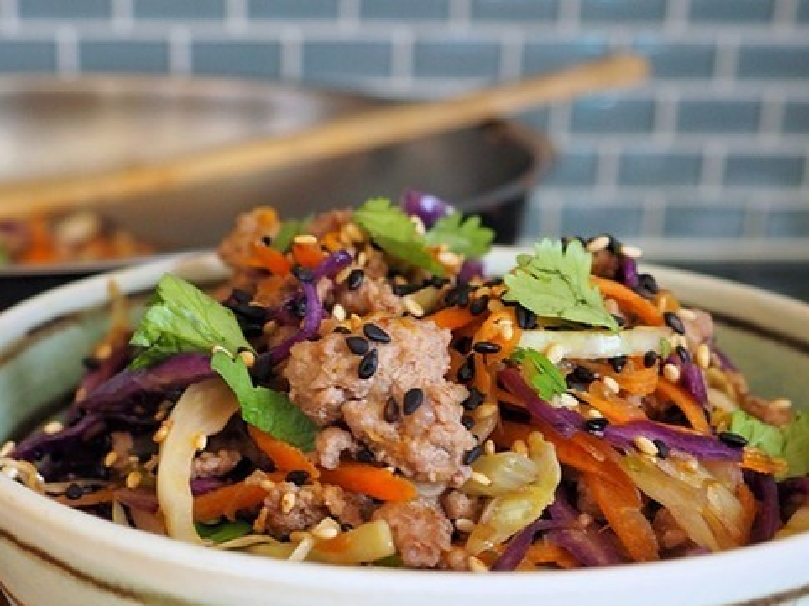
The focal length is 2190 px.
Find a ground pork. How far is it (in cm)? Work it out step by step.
Pixel: (388, 397)
Endpoints: (301, 343), (470, 449)
Size in pixels = √((470 - 301)² + (449 - 343)²) = 199 px
Actual size ≈ 3.1 cm
Depth = focal length × actual size / size in pixels = 2190 × 3.1 / 199 = 34.1 cm
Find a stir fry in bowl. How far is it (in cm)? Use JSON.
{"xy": [430, 408], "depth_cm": 33.8}
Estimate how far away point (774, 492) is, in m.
0.36
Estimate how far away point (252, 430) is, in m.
0.35
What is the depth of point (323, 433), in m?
0.34
